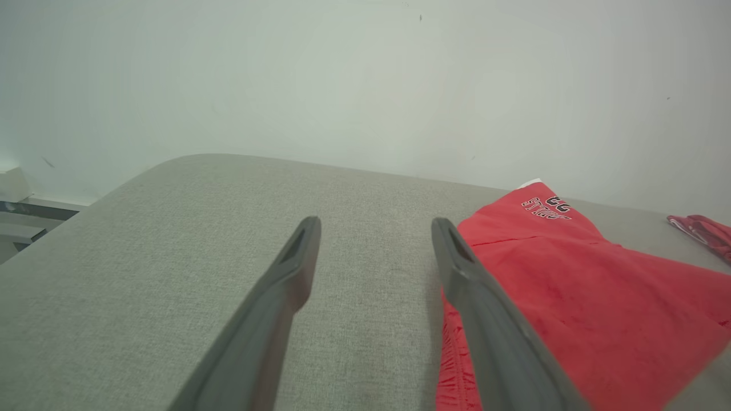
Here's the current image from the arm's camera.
Input: What is the distance between the spot at (276, 154) and the spot at (83, 32), measured point to point?
a) 9.6 inches b) 58.5 inches c) 17.6 inches d) 32.1 inches
Output: c
Input: For this image, determine the depth of the spot at (269, 363).
a) 1.4 inches b) 2.6 inches
Output: b
Input: What's the straight distance from the spot at (510, 326) over to the spot at (560, 249)?
a) 8.4 inches b) 13.4 inches c) 21.6 inches
Output: a
Input: Range to the spot at (510, 326)?
a) 2.5 inches b) 1.6 inches
Output: a
Input: How far back from the lens is the spot at (211, 40)?
a) 8.9 inches b) 20.9 inches c) 13.7 inches
Output: b
Input: Camera distance of the spot at (83, 32)?
a) 42.6 inches b) 20.2 inches c) 188.3 inches d) 89.5 inches
Output: b
Input: Quick one: depth of the spot at (65, 342)?
a) 6.9 inches b) 9.9 inches
Output: a
